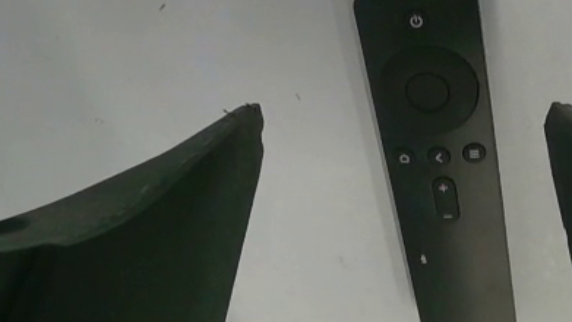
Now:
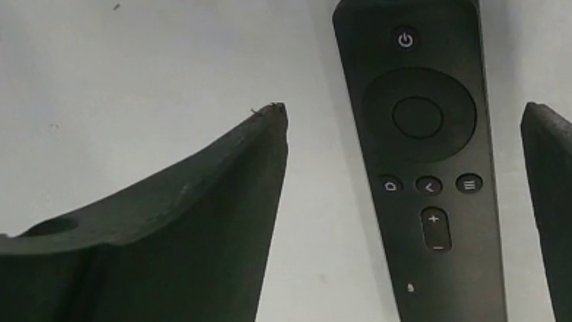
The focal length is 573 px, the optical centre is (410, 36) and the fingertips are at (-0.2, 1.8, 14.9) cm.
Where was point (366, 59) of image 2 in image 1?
[381, 40]
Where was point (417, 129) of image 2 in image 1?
[427, 103]
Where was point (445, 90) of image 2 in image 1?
[451, 66]
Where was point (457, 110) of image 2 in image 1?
[462, 84]
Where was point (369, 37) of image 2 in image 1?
[384, 20]
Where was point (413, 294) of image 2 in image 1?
[425, 266]
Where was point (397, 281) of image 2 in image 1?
[410, 253]
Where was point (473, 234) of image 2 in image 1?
[479, 202]
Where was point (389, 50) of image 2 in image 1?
[402, 31]
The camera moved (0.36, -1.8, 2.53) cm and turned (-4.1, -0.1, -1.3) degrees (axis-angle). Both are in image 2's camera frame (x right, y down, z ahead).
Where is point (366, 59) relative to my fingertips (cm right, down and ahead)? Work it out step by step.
Same point in image 1: (381, 40)
Lens distortion: small
With the camera's turn undone = (381, 40) rotated by (4.1, 0.1, 1.3) degrees = (382, -2)
Parallax in y = -2 − 59 = -61 px
Pixels from centre = -2 − 36 = -38 px
Depth = (focal length × move down − pixels from centre × move ahead) ÷ parallax = (573 × (-1.8) − (-38) × 2.53) ÷ (-61) = (-1031.4 − (-96.14)) ÷ (-61) = -935.26 ÷ (-61) = 15.3 cm
Right of the camera = (x − centre x) × depth ÷ focal length = (366 − 410) × 15.3 ÷ 573 = -1.2 cm
Down from the camera = (y − centre y) × depth ÷ focal length = (59 − 36) × 15.3 ÷ 573 = 0.6 cm
Offset = (right, down, depth) − fingertips = (-1.2, 0.6, 15.3) − (-0.2, 1.8, 14.9) = (-1.0, -1.2, 0.4) cm
Between the fingers? maybe
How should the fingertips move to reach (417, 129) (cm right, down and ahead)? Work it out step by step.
Same point in image 1: (427, 103)
Lens distortion: small
With the camera's turn undone = (427, 103) rotated by (4.1, 0.1, 1.3) degrees = (427, 62)
Parallax in y = 62 − 129 = -67 px
Pixels from centre = 62 − 36 = 26 px
Depth = (focal length × move down − pixels from centre × move ahead) ÷ parallax = (573 × (-1.8) − 26 × 2.53) ÷ (-67) = (-1031.4 − 65.78) ÷ (-67) = -1097.18 ÷ (-67) = 16.4 cm
Right of the camera = (x − centre x) × depth ÷ focal length = (417 − 410) × 16.4 ÷ 573 = 0.2 cm
Down from the camera = (y − centre y) × depth ÷ focal length = (129 − 36) × 16.4 ÷ 573 = 2.7 cm
Offset = (right, down, depth) − fingertips = (0.2, 2.7, 16.4) − (-0.2, 1.8, 14.9) = (0.4, 0.9, 1.5) cm
Between the fingers? maybe
